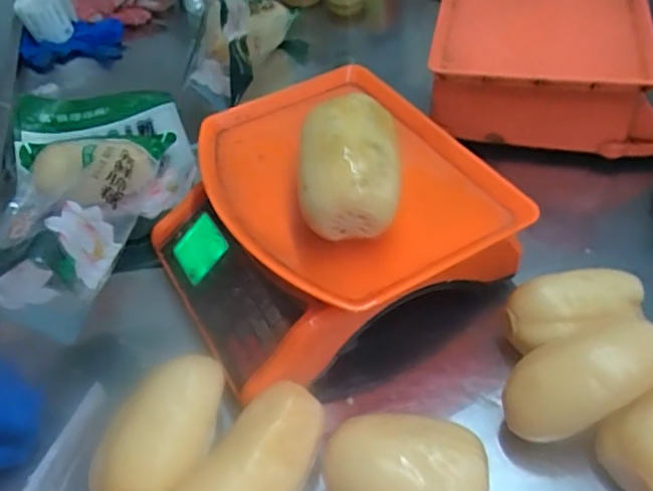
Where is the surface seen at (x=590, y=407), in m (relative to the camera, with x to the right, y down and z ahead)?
(0.192, 0.118, 0.443)

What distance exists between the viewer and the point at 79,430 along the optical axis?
511 millimetres

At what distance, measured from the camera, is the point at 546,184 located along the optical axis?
0.734 meters

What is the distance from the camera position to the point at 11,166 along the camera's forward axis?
788 millimetres

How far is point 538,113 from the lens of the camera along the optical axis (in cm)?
67.8

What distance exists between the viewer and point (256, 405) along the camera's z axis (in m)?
0.454

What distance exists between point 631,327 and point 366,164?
0.237 m

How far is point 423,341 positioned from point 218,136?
283 mm

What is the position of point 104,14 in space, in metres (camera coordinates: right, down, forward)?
(-0.372, -0.388, 1.023)

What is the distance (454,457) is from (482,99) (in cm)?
41.1

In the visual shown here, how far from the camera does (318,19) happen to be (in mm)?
1035

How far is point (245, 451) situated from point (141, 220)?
0.343 meters

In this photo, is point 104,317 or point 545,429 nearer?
point 545,429

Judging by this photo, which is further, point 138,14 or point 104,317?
point 138,14

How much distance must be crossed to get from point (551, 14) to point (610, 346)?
0.474 meters

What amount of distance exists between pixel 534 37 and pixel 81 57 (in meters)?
0.697

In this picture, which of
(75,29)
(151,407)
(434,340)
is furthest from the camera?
(75,29)

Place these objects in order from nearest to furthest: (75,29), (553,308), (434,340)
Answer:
(553,308), (434,340), (75,29)

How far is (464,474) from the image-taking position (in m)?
0.410

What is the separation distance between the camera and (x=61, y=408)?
53.9 centimetres

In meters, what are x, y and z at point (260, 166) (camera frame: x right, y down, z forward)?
(-0.063, -0.075, 0.581)

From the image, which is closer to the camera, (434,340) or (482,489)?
(482,489)

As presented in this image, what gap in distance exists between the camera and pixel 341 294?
0.466m
